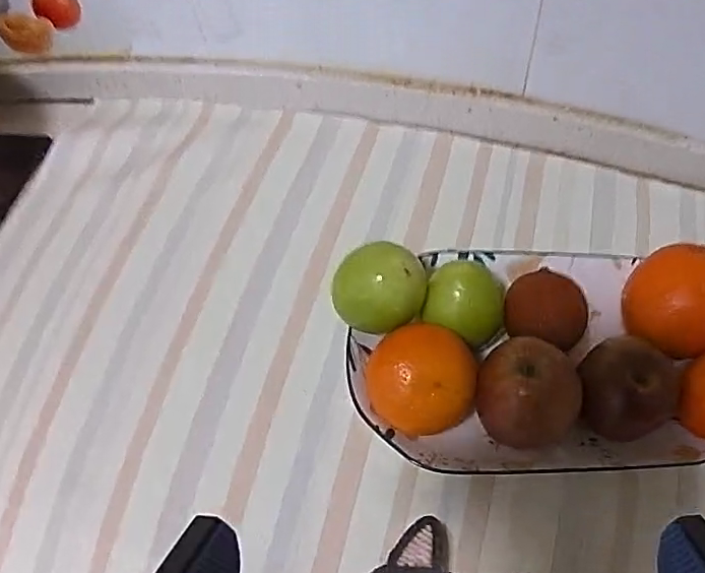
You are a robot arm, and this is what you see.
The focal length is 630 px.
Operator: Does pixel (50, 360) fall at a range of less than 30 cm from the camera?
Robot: no
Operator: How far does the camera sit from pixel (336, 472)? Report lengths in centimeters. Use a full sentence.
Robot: Pixel (336, 472) has a depth from the camera of 37.4 cm.
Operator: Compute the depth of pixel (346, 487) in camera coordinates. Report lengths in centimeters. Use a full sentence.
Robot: In camera coordinates, pixel (346, 487) has a depth of 36.8 cm.
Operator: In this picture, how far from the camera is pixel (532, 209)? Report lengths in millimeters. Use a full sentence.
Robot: From the lens, pixel (532, 209) is about 481 mm away.
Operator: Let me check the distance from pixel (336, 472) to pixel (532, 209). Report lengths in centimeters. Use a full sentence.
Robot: Pixel (532, 209) lies at a distance from pixel (336, 472) of about 25.8 cm.
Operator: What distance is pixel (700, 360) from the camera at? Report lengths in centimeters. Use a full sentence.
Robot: In this image, the depth of pixel (700, 360) is roughly 34.1 cm.
